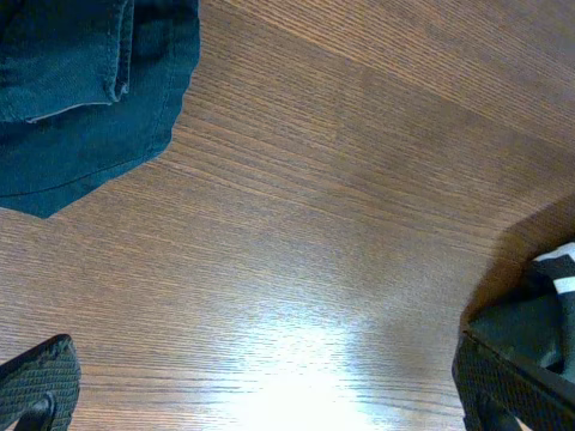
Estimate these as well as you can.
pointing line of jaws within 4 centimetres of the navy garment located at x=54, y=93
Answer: No.
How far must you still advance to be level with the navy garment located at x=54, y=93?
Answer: About 5.7 centimetres.
